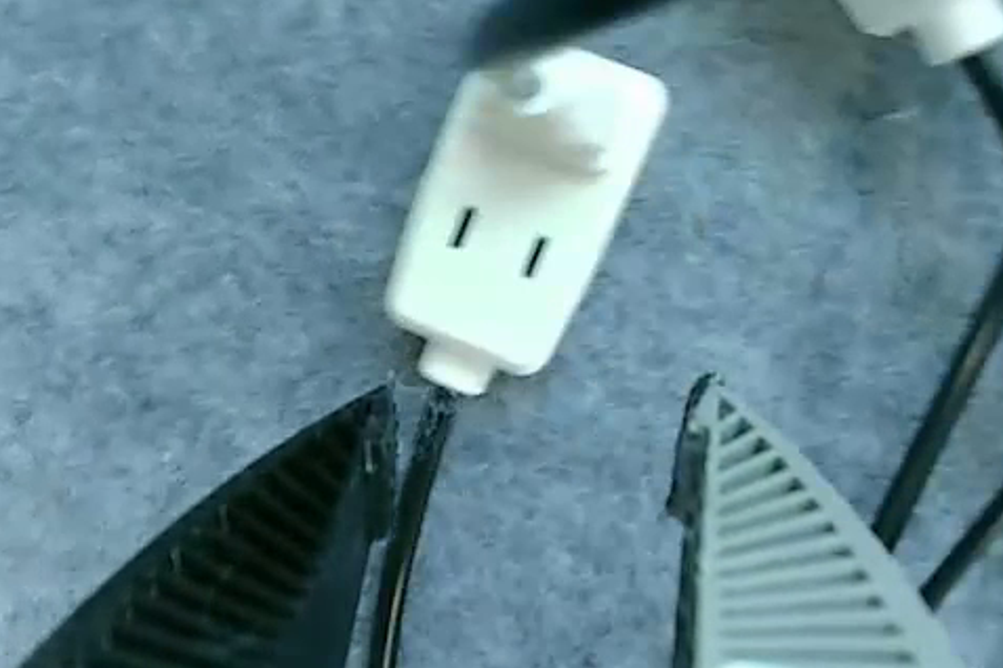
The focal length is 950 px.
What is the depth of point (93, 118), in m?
0.172
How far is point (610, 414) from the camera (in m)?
0.158
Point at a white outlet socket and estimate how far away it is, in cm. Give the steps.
Position in the image: (520, 232)
Edge pixels: (421, 179), (602, 254)
Span in the image = sqrt((602 - 421)^2 + (254 - 179)^2) = 196 px
Physical span: about 2.9 cm
Distance = focal length * physical span / span in the image = 950 * 2.9 / 196 = 14.1 cm
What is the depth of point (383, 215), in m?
0.163
